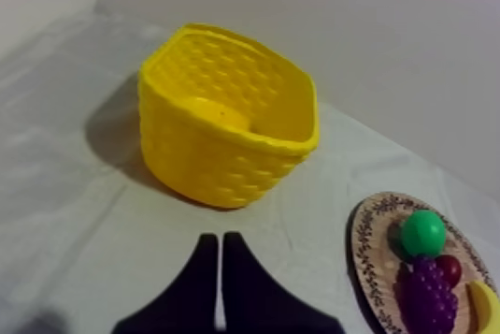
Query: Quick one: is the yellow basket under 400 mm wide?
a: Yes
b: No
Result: a
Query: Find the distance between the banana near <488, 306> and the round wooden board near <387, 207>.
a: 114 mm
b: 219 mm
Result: b
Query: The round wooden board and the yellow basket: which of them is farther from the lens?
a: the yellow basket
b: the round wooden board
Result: b
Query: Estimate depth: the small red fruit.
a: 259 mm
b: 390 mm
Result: b
